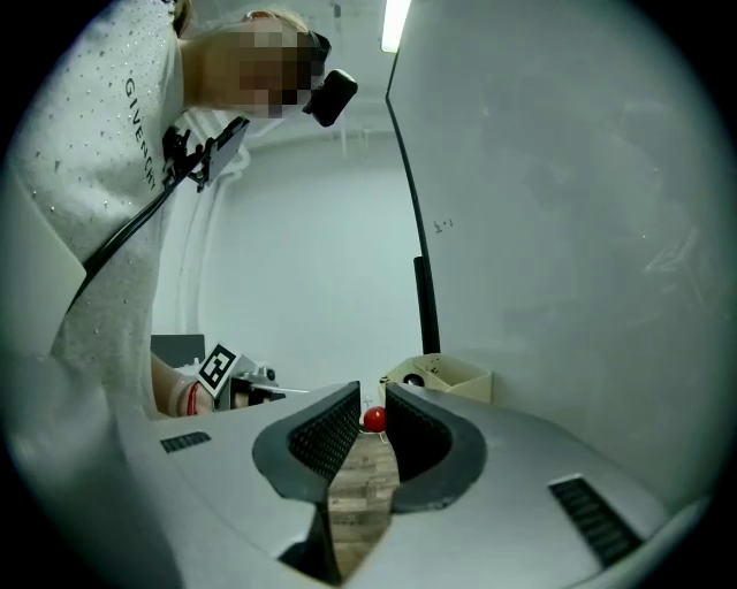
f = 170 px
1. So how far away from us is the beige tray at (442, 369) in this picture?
0.24m.
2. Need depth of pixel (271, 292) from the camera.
1.57m.
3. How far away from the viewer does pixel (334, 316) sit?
1.58m.
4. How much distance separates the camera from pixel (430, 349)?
0.28m.
